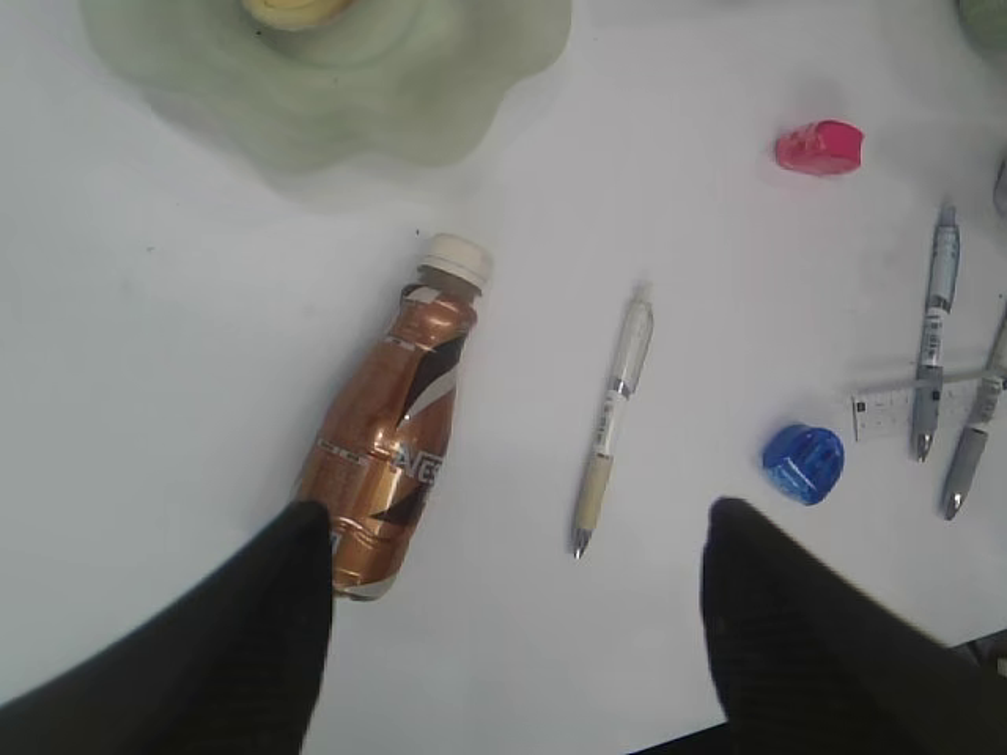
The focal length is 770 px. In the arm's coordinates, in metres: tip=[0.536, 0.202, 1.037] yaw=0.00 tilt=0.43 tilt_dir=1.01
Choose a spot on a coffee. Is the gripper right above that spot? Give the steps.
Coffee: pixel (395, 449)
Going straight down, the gripper lands at: (391, 423)
Gap right in the image ~ 0.001 m
Gap up in the image ~ -0.011 m
Image right, in the arm's axes = (cos(yaw), sin(yaw)) = (cos(0.00), sin(0.00)) = (1.000, 0.000)
Image up, in the arm's axes = (-sin(yaw), cos(yaw)) = (0.000, 1.000)
Move = gap right * image right + gap up * image up = 0.001 * (1.000, 0.000) + (-0.011) * (0.000, 1.000) = (0.001, -0.011) m
Target = tip + move = (0.536, 0.202) + (0.001, -0.011) = (0.537, 0.191) m
Distance to move = sqrt(0.001**2 + (-0.011)**2) = 0.011 m
Lined up (within 0.02 m)? 0.011 < 0.02, so yes
